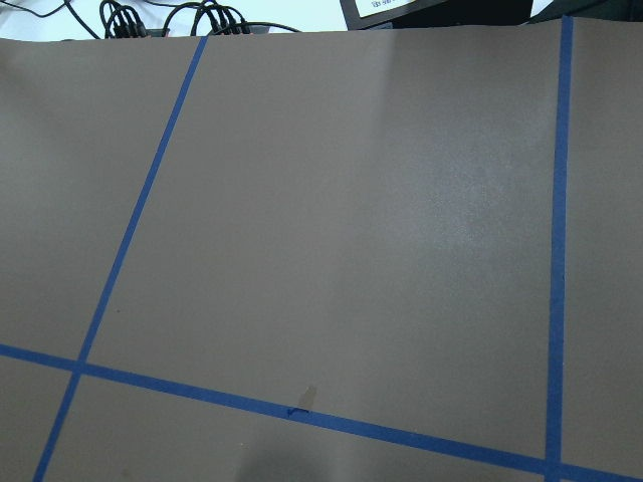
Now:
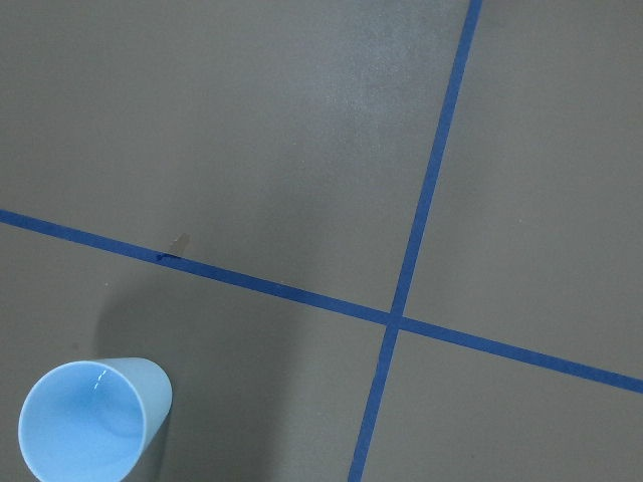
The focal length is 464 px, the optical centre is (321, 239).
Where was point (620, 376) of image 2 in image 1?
out of view
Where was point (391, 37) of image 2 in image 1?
[484, 176]
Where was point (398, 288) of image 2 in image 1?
[548, 428]
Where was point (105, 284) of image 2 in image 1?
[240, 445]
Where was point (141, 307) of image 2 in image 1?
[275, 468]
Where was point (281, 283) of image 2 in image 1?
[416, 432]
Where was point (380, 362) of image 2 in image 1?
out of view
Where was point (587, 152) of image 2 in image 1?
out of view
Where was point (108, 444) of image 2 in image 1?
out of view
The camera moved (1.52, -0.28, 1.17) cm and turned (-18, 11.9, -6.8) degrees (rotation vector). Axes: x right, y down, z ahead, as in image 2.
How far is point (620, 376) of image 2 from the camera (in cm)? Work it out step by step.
Match in image 1: out of view, so can't triangulate
Depth ~ 35.9 cm
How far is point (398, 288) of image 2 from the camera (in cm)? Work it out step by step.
Match in image 1: (548, 428)
Lens distortion: small
Without the rotation = (548, 428) rotated by (18, -11.9, 6.8) degrees = (414, 282)
Shift in x = 414 - 398 = 16 px
Pixels from centre = 414 - 321 = 93 px
Depth = (focal length * move right - pixels from centre * move ahead) / shift = (464 * 1.52 - 93 * 1.17) / 16 = (705.28 - 108.81) / 16 = 596.47 / 16 = 37.3 cm
